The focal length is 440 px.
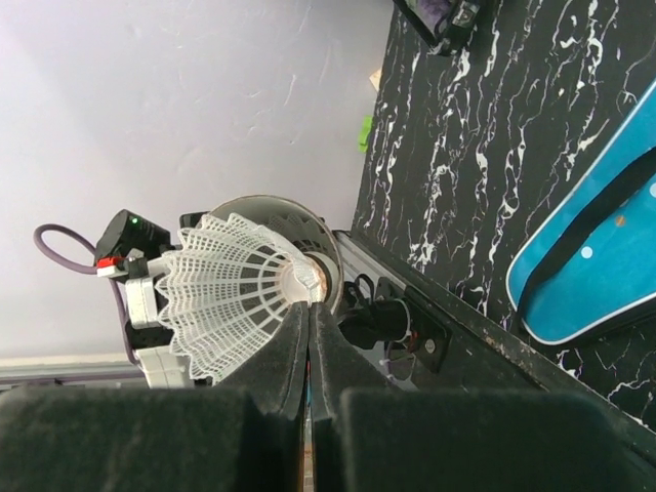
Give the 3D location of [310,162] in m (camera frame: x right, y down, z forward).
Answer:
(-0.036, -0.165, 0.880)

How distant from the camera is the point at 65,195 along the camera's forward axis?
742 mm

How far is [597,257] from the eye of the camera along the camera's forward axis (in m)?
0.39

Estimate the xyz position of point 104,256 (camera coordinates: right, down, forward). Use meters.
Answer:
(-0.212, 0.010, 0.412)

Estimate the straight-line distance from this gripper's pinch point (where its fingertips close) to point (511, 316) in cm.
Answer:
41.0

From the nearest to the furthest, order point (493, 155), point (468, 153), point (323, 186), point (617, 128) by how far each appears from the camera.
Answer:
point (617, 128) < point (493, 155) < point (468, 153) < point (323, 186)

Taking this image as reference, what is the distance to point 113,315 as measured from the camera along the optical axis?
84.4cm

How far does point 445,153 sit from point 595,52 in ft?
0.75

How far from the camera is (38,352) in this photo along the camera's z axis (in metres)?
0.82

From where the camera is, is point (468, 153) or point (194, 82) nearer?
point (468, 153)

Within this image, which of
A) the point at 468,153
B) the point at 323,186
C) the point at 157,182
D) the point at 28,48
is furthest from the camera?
the point at 323,186

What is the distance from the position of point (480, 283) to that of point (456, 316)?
0.06 meters

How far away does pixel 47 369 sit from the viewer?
801mm

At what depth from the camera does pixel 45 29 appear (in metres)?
0.65

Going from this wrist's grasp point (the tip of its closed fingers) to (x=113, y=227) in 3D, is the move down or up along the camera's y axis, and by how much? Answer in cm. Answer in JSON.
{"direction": "up", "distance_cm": 4.1}

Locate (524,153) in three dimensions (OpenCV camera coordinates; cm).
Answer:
(21.6, -10.2, 49.2)

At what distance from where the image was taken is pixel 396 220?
2.409ft

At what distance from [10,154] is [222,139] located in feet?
1.12

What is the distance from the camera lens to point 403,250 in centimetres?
71.2

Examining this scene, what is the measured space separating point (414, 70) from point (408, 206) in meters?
0.21

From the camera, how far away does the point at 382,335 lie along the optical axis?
0.65 m

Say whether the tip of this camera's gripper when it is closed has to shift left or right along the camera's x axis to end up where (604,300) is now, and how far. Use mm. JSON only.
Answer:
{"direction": "right", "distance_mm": 242}

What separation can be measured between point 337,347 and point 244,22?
0.78m

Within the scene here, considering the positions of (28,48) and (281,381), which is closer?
(281,381)

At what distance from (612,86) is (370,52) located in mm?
529

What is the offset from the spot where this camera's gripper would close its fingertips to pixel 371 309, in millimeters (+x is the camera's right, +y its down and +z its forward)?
(68, 70, 493)

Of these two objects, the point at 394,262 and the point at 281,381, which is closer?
the point at 281,381
